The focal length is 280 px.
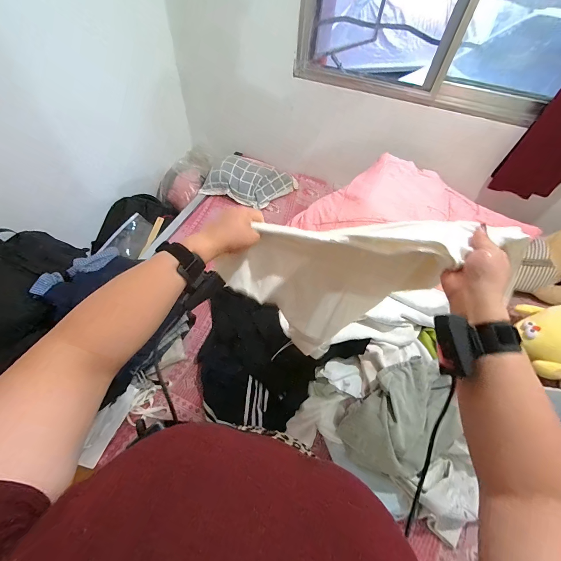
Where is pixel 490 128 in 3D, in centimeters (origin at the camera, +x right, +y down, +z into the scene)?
(88.2, -63.6, 117.2)

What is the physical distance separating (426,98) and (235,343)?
4.074 ft

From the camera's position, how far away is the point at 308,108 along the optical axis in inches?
61.81

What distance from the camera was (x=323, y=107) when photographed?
60.33 inches

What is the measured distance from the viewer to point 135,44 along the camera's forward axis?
117.5 centimetres

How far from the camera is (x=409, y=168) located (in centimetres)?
110.6

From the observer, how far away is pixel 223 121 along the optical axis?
1.68 meters

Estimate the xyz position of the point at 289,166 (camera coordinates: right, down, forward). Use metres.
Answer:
(0.056, -0.727, 1.783)

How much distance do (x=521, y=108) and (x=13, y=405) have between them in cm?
160.5

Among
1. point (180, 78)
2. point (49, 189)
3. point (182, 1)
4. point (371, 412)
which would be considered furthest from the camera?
point (180, 78)

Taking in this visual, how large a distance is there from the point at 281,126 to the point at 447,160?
92.9 centimetres

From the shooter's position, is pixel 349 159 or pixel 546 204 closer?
pixel 546 204

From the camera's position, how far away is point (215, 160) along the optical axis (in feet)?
5.89

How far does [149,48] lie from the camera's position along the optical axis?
124.8cm

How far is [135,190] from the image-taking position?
1.51 metres

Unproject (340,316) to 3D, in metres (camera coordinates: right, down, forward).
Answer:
(0.135, 0.082, 0.628)

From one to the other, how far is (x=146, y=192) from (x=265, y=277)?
4.565 ft

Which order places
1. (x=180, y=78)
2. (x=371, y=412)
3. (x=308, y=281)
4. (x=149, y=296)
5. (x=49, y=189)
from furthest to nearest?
(x=180, y=78), (x=49, y=189), (x=371, y=412), (x=308, y=281), (x=149, y=296)

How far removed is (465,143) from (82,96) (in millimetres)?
1597

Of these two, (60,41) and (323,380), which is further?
(60,41)

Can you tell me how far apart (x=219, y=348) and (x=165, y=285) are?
2.159ft

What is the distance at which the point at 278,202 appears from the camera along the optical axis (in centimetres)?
147.2

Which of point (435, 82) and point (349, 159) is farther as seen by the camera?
point (349, 159)
